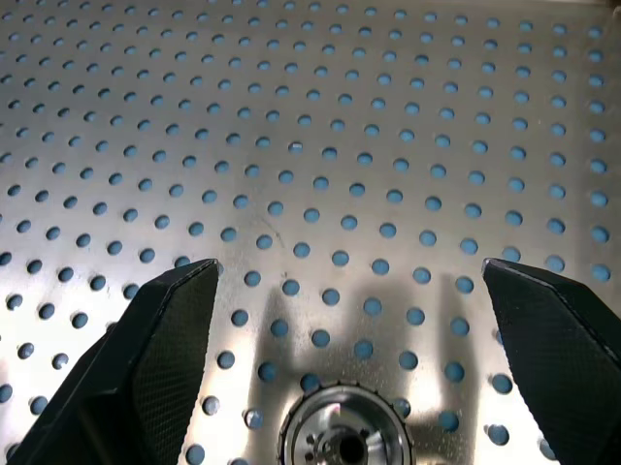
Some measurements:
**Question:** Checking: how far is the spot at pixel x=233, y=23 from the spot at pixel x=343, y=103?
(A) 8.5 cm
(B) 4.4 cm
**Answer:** A

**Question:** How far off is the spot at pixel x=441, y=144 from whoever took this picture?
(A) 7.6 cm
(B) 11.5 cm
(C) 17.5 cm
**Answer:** C

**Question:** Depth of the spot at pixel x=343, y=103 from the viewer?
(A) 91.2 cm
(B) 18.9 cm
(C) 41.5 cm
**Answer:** B

